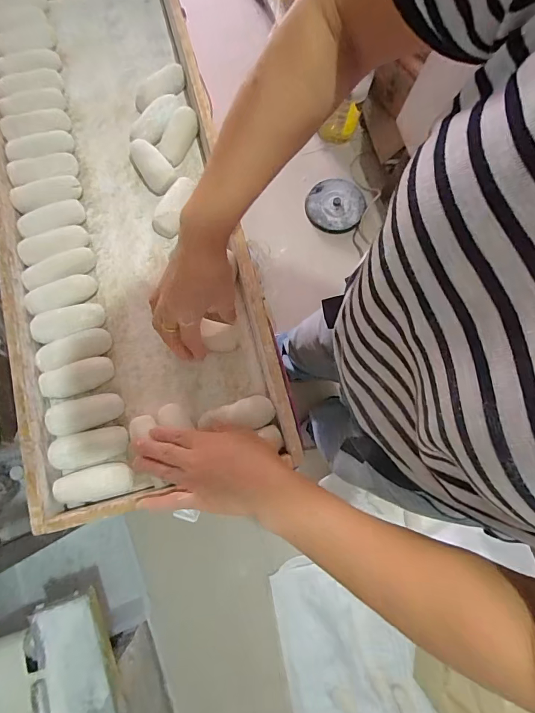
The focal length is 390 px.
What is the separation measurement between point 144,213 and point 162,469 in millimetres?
347

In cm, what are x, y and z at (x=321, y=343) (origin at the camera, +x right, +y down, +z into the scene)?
(9.0, -2.3, 67.4)

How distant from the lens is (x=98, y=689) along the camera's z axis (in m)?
0.778

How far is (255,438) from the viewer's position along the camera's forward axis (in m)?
0.381

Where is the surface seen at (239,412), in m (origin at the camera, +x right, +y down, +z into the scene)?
(-0.034, 0.065, 0.455)

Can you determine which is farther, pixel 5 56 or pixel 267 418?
pixel 5 56

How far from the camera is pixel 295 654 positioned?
1076 millimetres

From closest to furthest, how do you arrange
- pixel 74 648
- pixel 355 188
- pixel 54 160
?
pixel 54 160 → pixel 74 648 → pixel 355 188

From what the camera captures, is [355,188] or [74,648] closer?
[74,648]

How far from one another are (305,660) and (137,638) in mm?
468

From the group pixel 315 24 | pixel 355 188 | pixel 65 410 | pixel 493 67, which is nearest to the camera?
pixel 493 67

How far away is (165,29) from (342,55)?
48.4 cm

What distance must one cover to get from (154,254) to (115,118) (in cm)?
22.6

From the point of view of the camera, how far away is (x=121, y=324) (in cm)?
49.1

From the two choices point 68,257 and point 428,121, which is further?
point 428,121

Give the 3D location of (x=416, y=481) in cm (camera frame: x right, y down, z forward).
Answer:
(12.8, 10.8, 34.6)

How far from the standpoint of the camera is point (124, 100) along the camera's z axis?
22.01 inches

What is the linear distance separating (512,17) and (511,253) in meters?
0.124

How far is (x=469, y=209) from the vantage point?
0.200m

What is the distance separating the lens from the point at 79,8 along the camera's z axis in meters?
0.589

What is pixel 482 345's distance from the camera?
0.208 metres

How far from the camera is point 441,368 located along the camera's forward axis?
23.6cm

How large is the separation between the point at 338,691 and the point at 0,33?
1.598 meters
